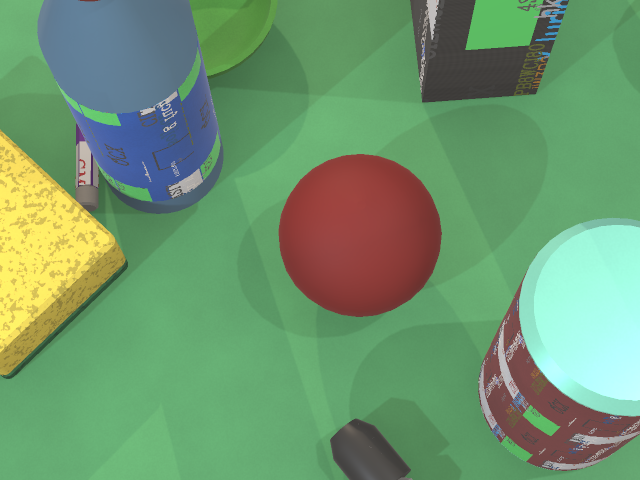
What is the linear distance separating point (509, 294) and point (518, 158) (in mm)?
65

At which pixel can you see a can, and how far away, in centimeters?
(570, 351), 35.2 centimeters

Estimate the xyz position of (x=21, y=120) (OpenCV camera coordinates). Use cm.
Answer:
(-13.8, -5.5, 51.9)

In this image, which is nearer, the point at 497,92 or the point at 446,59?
the point at 446,59

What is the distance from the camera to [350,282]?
0.433 m

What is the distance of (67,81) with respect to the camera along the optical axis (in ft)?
1.295

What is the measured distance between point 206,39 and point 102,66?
149 millimetres

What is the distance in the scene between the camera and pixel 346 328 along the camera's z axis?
0.482m

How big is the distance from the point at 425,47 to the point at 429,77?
14 mm

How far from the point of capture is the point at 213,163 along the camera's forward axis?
49.0 centimetres

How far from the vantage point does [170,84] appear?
0.404 metres

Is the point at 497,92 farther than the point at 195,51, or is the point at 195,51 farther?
the point at 497,92

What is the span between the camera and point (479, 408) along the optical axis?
46.9cm

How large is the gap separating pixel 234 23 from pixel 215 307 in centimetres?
13.8

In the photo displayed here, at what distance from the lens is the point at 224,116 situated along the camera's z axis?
518 mm

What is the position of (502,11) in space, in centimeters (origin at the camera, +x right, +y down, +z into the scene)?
(7.3, -9.1, 44.7)

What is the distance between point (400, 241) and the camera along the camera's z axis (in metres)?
0.431
